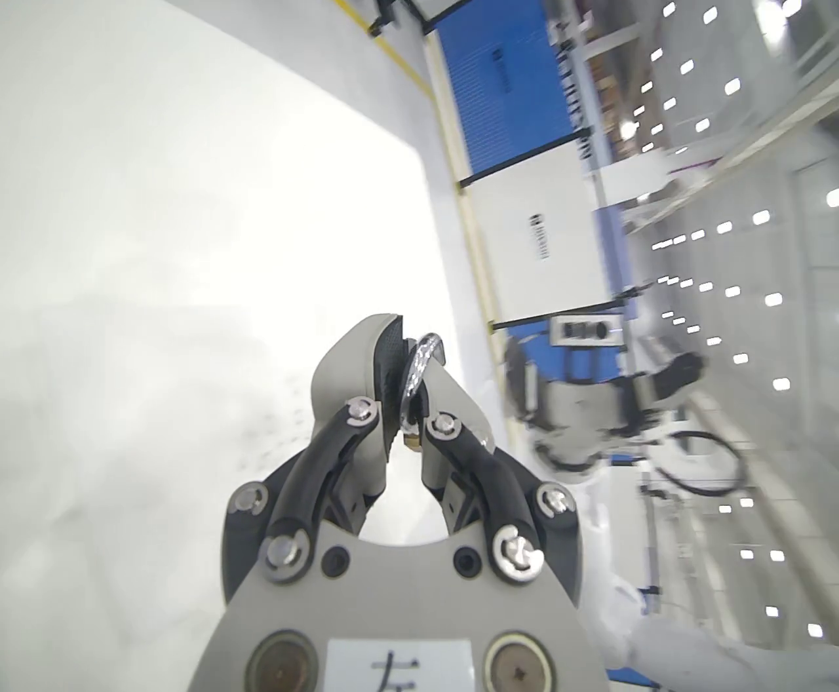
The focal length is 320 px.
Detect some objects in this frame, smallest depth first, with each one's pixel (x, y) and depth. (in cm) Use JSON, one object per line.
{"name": "blue partition panel", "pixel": [509, 96], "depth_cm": 249.2}
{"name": "white partition panel", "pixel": [430, 8], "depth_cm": 249.8}
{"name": "white partition panel", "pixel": [537, 221], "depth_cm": 266.2}

